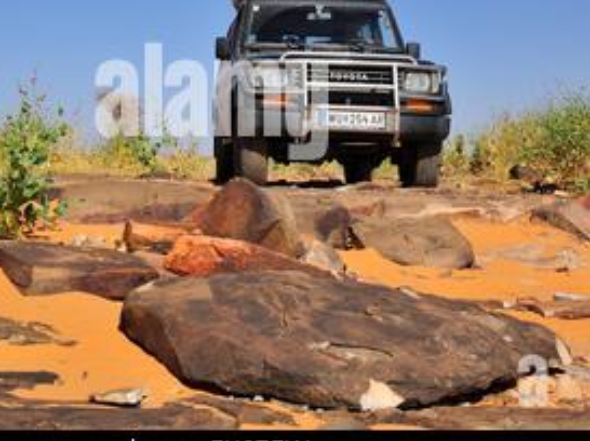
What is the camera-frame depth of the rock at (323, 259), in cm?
676.6
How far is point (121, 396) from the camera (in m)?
3.910
